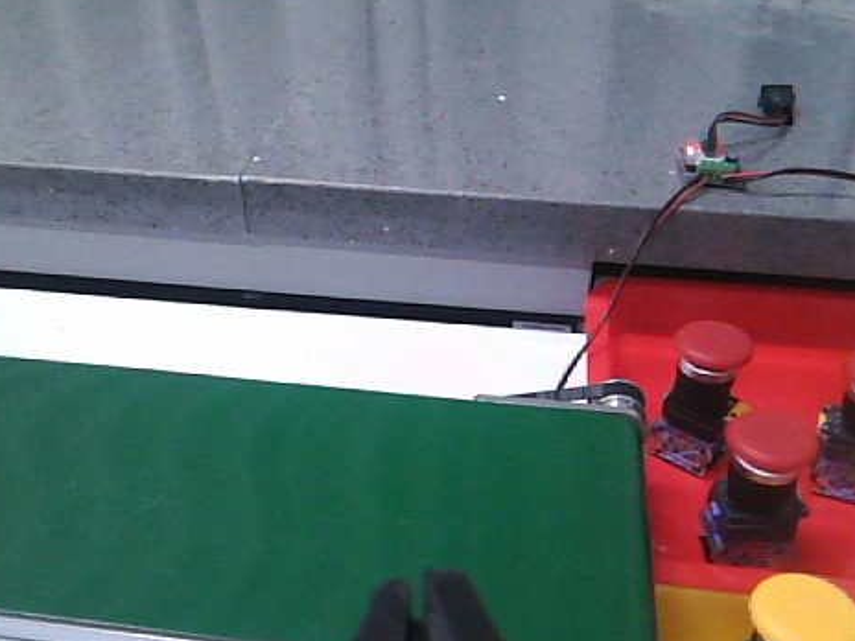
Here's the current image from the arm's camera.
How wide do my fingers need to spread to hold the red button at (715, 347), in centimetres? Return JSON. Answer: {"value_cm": 3.5}
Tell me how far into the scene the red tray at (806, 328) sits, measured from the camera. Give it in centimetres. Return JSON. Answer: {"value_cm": 56.8}
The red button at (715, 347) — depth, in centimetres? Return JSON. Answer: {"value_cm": 44.3}
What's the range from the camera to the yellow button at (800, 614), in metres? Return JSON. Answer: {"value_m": 0.316}
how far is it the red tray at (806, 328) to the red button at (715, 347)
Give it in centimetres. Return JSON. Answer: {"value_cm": 16.0}
